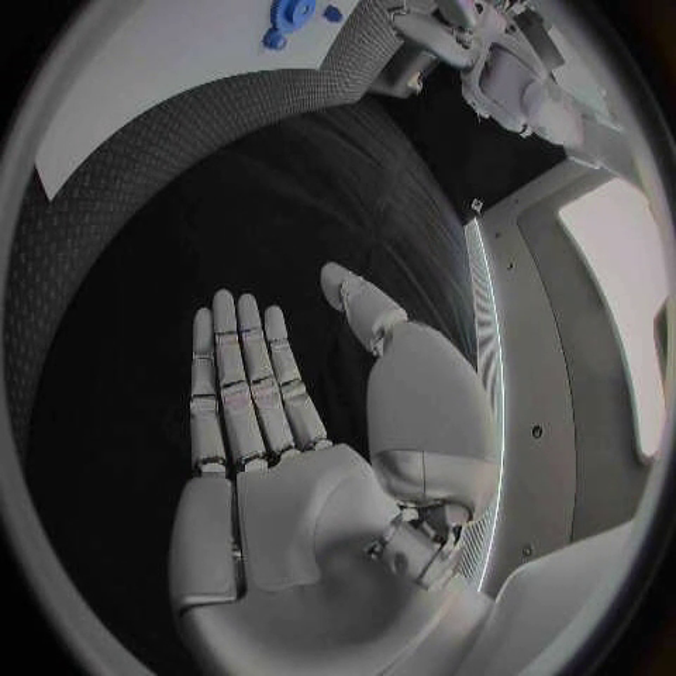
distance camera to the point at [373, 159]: 4.0 ft
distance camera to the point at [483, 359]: 5.4 ft
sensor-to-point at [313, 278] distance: 2.4 ft
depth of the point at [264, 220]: 2.1 ft
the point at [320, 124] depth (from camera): 3.2 ft
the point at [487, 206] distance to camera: 7.0 ft
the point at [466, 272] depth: 6.5 ft
